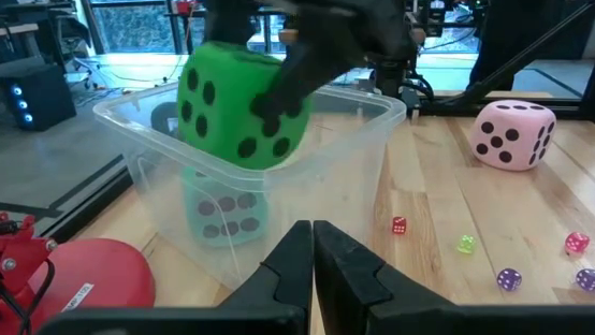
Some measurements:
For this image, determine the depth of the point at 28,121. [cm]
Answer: The camera is 304.1 cm from the point at 28,121.
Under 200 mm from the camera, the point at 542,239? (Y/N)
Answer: N.
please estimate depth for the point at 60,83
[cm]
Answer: It's about 324.4 cm away.
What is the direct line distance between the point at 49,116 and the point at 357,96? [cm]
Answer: I'd say 372.5 cm.
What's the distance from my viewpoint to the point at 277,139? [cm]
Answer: Roughly 25.4 cm.
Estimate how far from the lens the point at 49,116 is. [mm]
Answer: 3160 mm, roughly.
